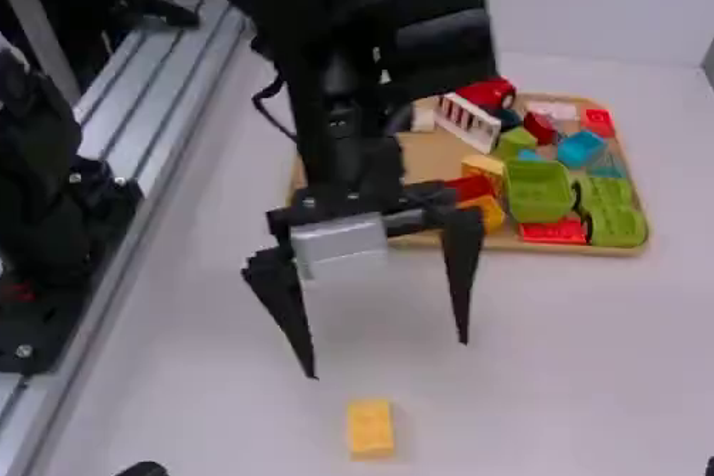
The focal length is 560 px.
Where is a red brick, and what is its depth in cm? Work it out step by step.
Location: (554, 233)
Edge pixels: (520, 229), (583, 231)
Apparent size = √((583 - 520)² + (231 - 229)²) = 63 px
Actual size ≈ 6.6 cm
Depth = focal length × actual size / apparent size = 560 × 6.6 / 63 = 58.7 cm
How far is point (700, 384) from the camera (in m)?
0.486
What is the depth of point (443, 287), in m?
0.529
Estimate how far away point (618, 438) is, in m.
0.448
